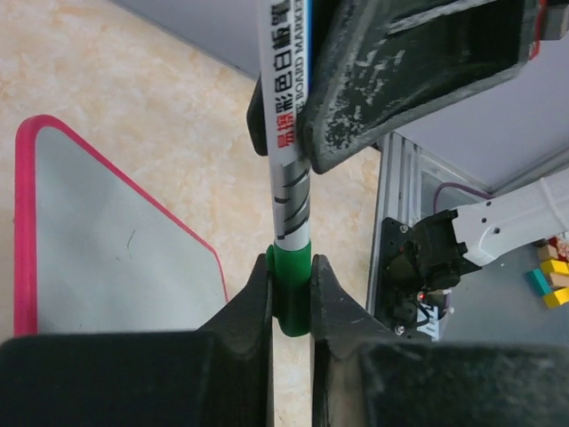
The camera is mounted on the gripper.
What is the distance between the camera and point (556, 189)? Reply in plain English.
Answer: The z-distance from the camera to point (556, 189) is 0.389 meters.
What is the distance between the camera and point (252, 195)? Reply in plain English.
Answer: The z-distance from the camera to point (252, 195) is 0.548 meters.
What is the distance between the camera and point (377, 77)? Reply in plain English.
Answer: The z-distance from the camera to point (377, 77) is 0.086 meters.
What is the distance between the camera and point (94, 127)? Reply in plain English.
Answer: The z-distance from the camera to point (94, 127) is 0.488 meters.
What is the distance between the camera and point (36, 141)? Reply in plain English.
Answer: The z-distance from the camera to point (36, 141) is 0.168 meters.
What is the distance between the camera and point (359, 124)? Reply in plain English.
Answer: The z-distance from the camera to point (359, 124) is 0.087 meters.
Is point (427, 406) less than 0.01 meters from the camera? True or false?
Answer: False
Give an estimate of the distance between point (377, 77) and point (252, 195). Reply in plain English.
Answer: The direct distance between point (377, 77) and point (252, 195) works out to 0.467 meters.
